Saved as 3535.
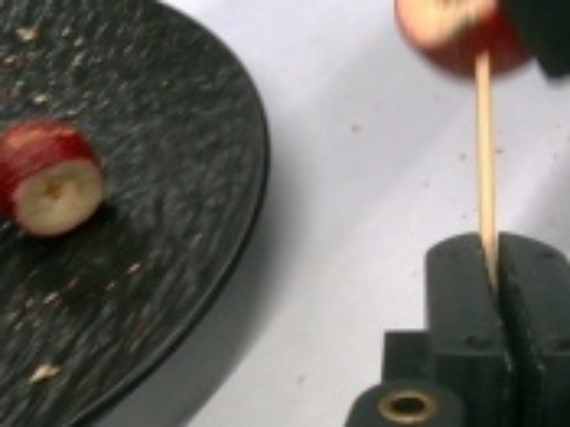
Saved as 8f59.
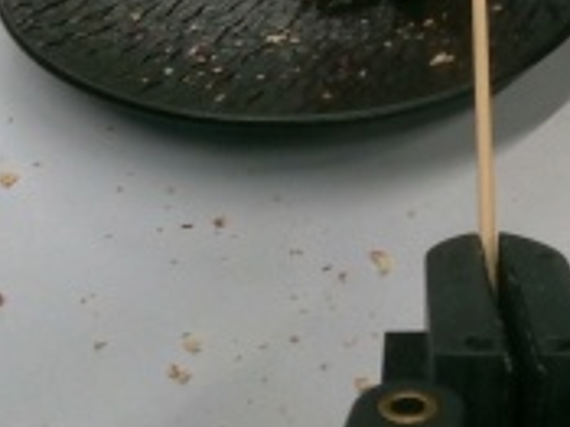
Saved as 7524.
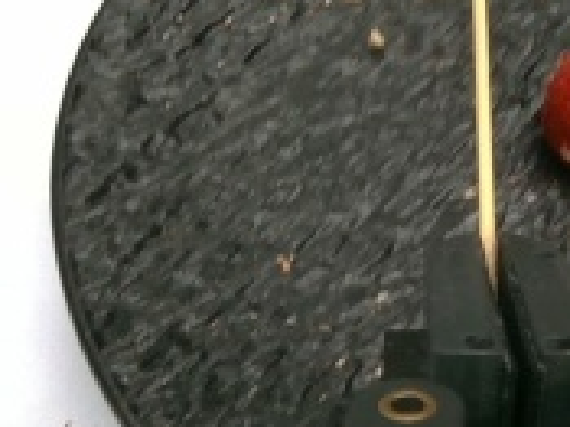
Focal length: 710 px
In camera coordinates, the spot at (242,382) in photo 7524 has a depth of 11.9 centimeters.
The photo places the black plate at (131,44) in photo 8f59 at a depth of 23.3 centimeters.
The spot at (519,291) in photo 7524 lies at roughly 8.5 centimeters from the camera.
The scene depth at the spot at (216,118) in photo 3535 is 23.2 centimeters.
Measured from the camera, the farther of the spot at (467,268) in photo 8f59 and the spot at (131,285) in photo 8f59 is the spot at (131,285) in photo 8f59.
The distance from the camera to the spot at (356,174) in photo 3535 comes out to 23.7 centimeters.
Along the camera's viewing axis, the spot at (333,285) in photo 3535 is 20.8 centimeters out.
